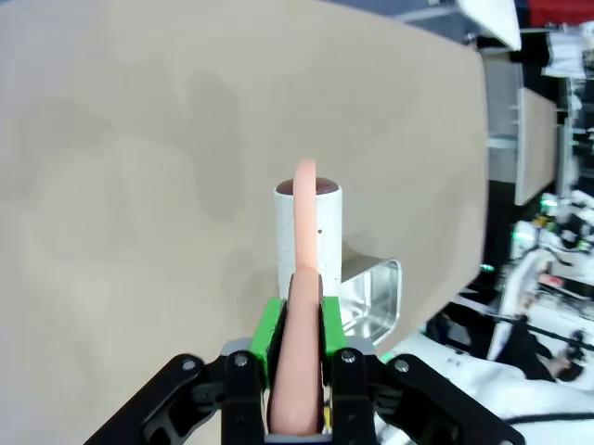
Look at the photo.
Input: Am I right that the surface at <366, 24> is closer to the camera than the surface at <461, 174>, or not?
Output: yes
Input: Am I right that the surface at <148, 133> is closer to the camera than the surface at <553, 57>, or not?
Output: yes
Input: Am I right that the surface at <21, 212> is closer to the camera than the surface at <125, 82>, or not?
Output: yes
